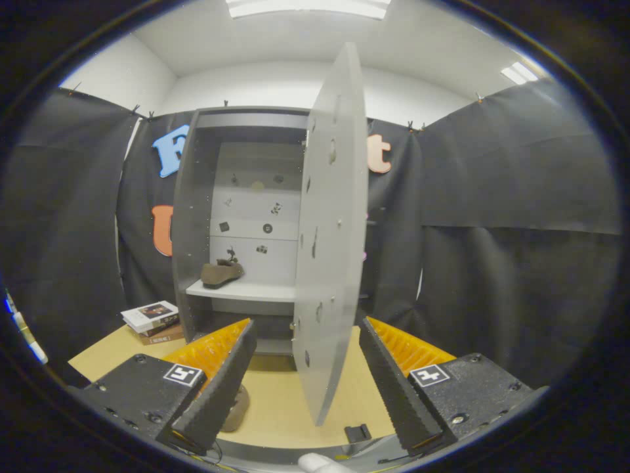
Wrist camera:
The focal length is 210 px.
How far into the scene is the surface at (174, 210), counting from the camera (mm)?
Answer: 514 millimetres
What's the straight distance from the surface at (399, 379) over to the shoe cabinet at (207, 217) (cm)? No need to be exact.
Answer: 85 centimetres
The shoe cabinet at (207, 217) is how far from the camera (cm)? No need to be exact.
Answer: 76 centimetres
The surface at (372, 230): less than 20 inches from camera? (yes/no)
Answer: no
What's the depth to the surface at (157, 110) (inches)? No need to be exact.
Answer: 38 inches
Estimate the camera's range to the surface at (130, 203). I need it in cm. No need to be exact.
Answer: 87 centimetres
